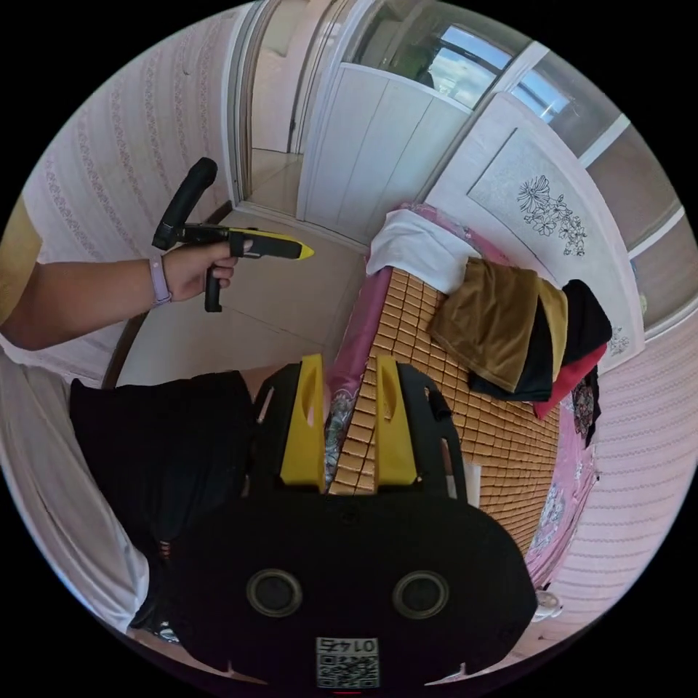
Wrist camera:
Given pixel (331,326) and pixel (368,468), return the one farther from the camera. Pixel (331,326)
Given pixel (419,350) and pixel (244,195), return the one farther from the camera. Pixel (244,195)
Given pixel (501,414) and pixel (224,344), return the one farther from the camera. Pixel (224,344)
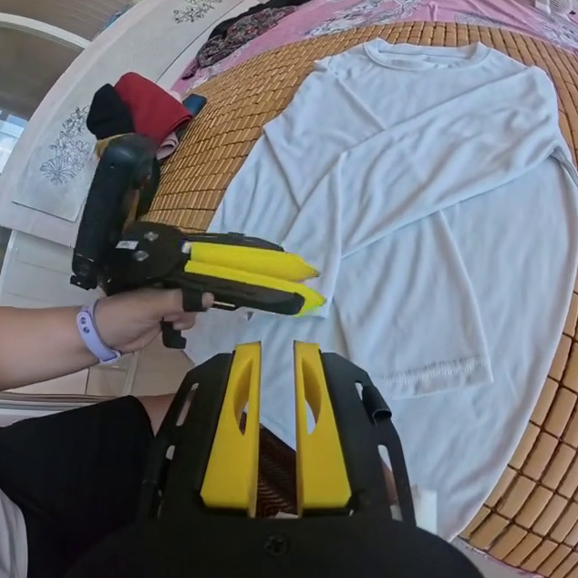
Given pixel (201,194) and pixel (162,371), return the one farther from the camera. Pixel (162,371)
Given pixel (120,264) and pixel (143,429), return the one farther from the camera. Pixel (143,429)
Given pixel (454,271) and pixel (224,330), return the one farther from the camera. Pixel (224,330)
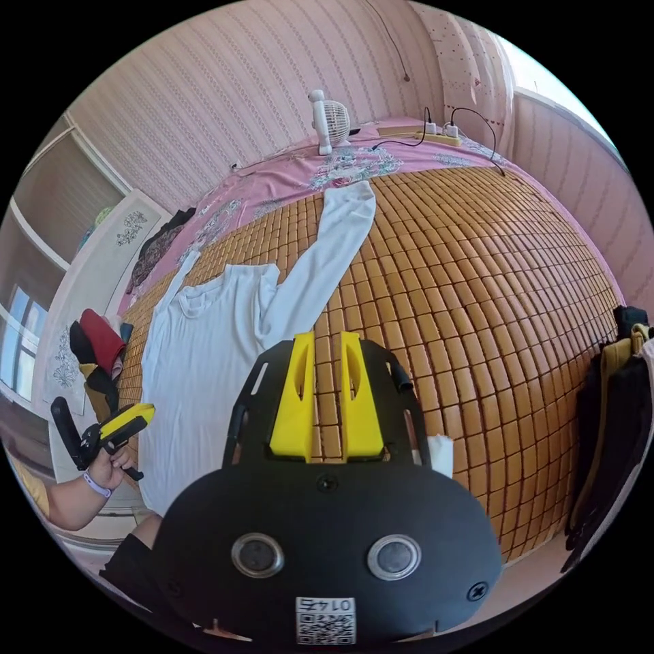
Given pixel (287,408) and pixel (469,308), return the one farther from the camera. Pixel (469,308)
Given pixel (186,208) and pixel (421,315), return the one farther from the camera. Pixel (186,208)
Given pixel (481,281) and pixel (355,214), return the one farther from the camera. Pixel (355,214)
